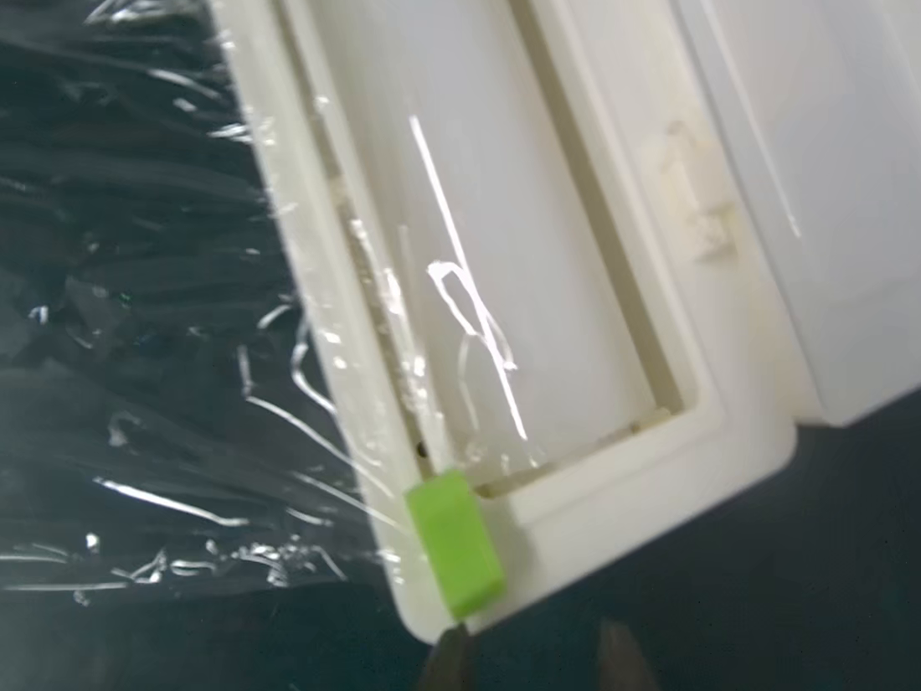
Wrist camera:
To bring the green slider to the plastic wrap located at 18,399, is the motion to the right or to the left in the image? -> Left.
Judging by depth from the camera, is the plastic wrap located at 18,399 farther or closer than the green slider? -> Farther.
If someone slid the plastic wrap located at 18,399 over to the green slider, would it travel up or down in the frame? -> Down.
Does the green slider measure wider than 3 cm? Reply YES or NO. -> NO.
